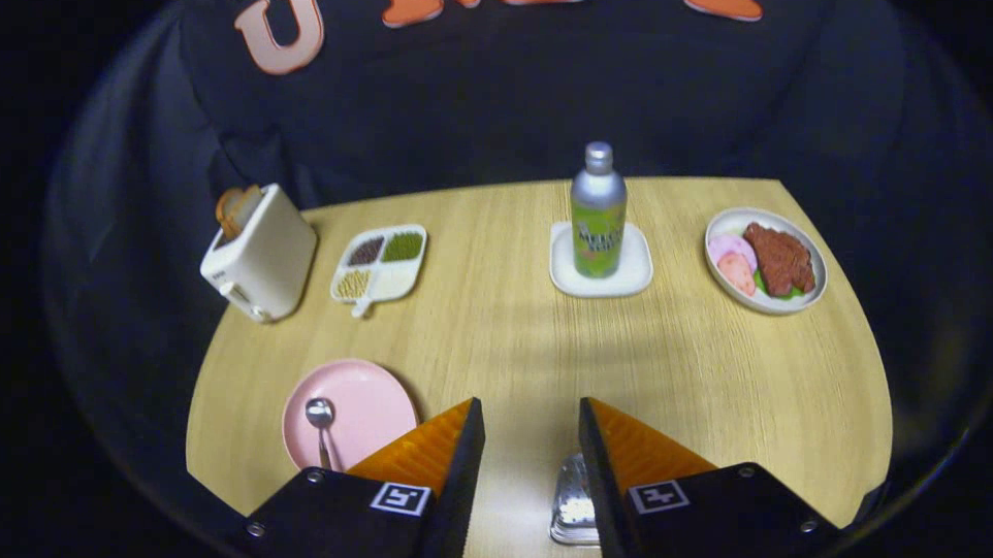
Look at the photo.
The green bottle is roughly 5.6 centimetres across.
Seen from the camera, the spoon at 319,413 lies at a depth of 32.6 centimetres.
